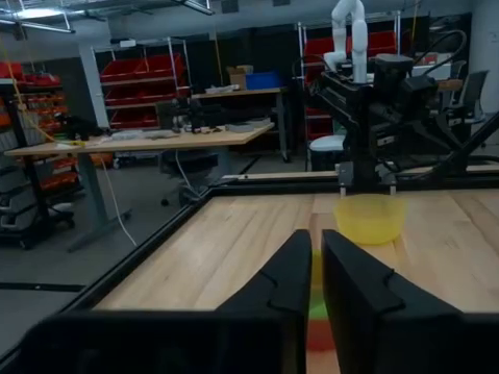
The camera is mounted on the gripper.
How far ahead of the fingertips, in the direction they point, is the yellow bowl at (367, 224) in inches?

15.2

Is it a move to the right to line the TCP up with the yellow bowl at (367, 224)? Reply YES or NO.

YES

